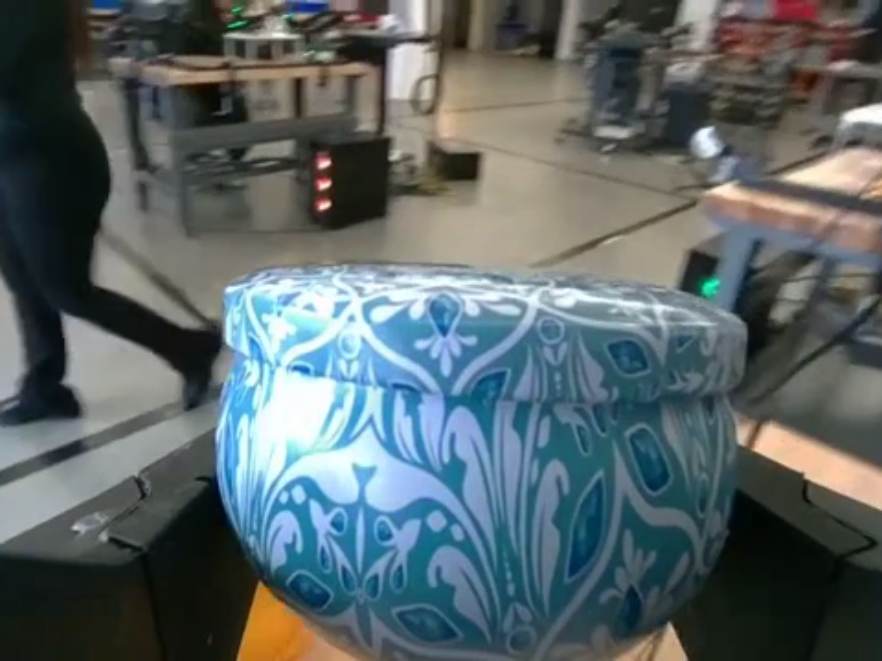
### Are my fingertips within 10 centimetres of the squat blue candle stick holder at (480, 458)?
Yes.

